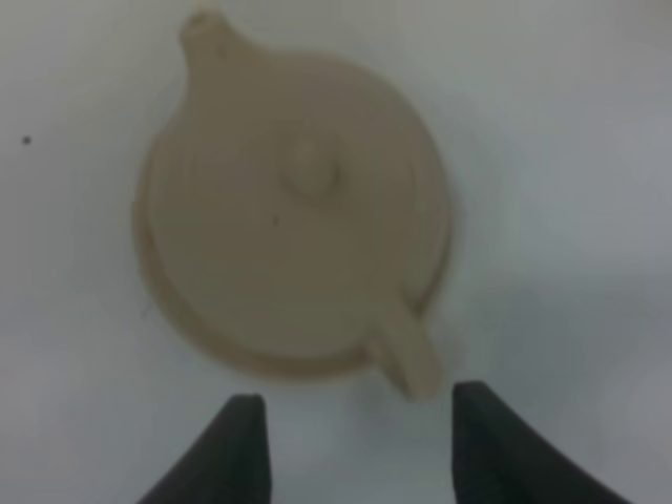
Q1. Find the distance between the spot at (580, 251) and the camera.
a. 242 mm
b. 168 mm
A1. a.

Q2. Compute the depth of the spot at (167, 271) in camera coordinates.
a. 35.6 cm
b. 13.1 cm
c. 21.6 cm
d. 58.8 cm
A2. c.

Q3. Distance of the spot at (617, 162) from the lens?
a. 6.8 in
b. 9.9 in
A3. b.

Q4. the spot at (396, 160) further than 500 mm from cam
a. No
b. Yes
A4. a.

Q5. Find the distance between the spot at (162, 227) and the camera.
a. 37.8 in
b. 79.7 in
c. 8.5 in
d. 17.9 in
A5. c.

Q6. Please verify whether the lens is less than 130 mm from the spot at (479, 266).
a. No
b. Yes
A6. a.

